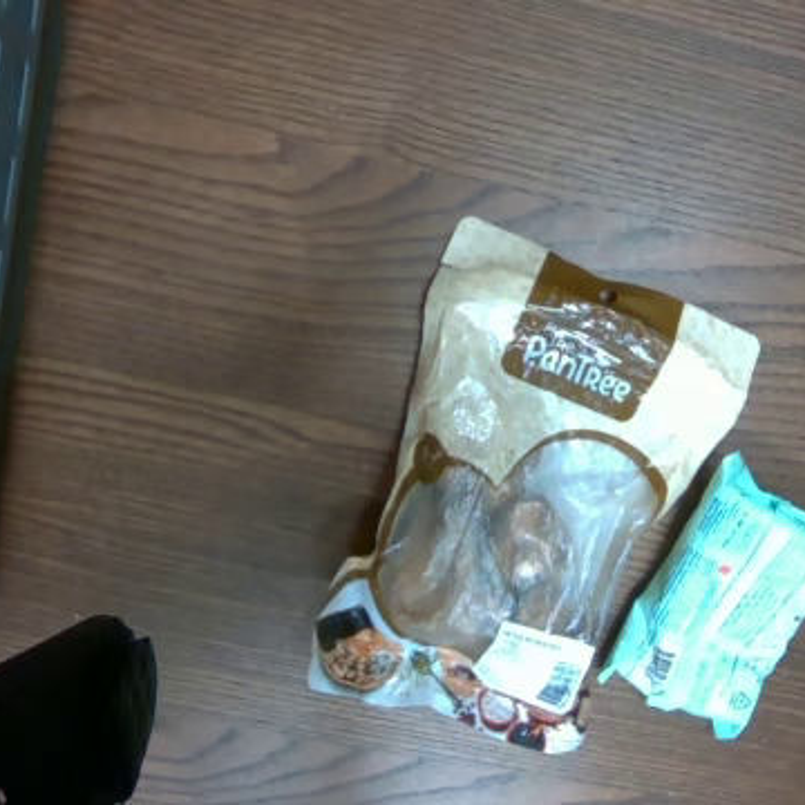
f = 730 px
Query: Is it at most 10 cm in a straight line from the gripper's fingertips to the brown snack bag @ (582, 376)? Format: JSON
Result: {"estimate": false}
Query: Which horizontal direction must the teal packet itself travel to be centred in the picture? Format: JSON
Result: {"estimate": "left"}
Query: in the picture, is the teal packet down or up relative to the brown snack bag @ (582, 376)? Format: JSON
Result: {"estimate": "down"}
